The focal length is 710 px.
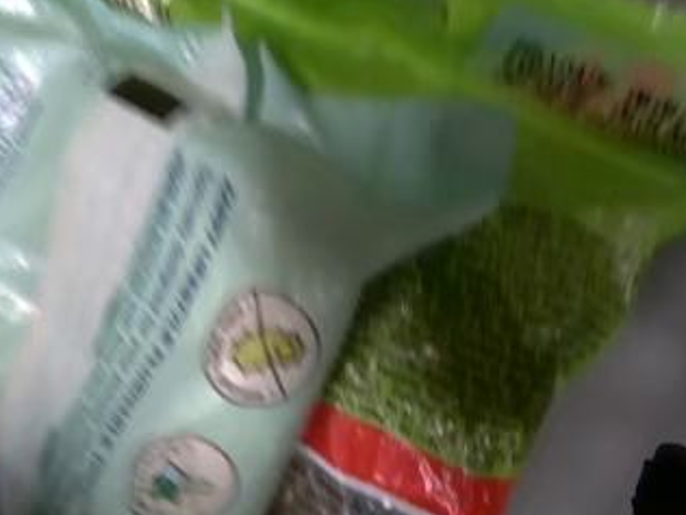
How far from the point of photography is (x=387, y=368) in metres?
0.10

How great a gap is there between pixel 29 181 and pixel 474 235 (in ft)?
0.20

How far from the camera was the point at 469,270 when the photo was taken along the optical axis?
100mm

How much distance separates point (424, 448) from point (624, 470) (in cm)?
5.3

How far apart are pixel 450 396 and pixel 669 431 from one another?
0.06 metres

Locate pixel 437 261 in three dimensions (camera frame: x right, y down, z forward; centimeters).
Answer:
(1.3, 0.1, 10.0)

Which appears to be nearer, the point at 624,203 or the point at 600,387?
the point at 624,203

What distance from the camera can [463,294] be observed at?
10.0cm

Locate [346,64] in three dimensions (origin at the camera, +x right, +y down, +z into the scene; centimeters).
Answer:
(0.0, -2.9, 10.6)

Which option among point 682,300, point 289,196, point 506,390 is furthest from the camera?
point 682,300

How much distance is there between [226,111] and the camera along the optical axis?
0.274 ft

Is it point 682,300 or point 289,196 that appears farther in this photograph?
point 682,300

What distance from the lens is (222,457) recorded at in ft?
0.26

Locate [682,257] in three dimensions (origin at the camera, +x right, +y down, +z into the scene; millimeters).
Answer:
(58, 0, 124)

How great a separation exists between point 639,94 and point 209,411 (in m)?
0.07

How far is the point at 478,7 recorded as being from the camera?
0.10 m

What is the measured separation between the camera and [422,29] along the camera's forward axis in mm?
102

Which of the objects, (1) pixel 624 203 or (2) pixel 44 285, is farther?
(1) pixel 624 203

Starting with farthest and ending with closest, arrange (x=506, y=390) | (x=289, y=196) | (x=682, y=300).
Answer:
(x=682, y=300) > (x=506, y=390) > (x=289, y=196)

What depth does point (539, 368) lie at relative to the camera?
10.3 cm

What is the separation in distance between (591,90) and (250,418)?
6.5 centimetres

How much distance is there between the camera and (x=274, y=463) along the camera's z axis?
8.3 cm

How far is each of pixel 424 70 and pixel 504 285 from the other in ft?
0.11
